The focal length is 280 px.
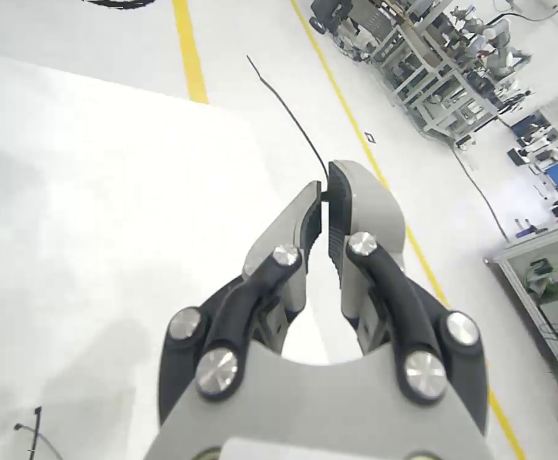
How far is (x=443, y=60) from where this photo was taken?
10.305 feet

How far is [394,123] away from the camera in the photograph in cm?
302.8

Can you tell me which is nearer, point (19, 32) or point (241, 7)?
point (19, 32)

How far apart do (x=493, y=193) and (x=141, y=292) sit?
209.84 inches

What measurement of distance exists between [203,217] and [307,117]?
1838 mm

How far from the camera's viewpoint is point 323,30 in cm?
310.7

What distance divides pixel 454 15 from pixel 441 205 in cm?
234.4

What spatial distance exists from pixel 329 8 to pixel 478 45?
205.4 cm

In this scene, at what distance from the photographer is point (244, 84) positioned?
182.8 centimetres

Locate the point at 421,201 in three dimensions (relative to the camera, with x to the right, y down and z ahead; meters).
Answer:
(1.391, -0.273, 2.473)

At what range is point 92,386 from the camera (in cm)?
35.0

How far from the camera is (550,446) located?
1.859m

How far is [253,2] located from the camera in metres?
2.464

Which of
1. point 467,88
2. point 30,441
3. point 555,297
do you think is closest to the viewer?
point 30,441

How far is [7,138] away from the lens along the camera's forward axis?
38.8cm

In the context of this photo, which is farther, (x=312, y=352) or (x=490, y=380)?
(x=490, y=380)

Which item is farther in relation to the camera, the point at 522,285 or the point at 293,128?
the point at 522,285

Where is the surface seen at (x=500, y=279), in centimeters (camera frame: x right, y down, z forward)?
(229.5, 51.8, 263.3)

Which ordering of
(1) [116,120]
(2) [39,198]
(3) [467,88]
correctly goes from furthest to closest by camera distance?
(3) [467,88] → (1) [116,120] → (2) [39,198]

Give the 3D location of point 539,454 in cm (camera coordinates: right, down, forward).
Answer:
(165.9, 140.4, 176.7)

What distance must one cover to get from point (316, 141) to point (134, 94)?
1629 mm

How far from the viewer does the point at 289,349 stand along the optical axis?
47.3 centimetres

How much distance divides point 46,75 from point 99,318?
37.3cm
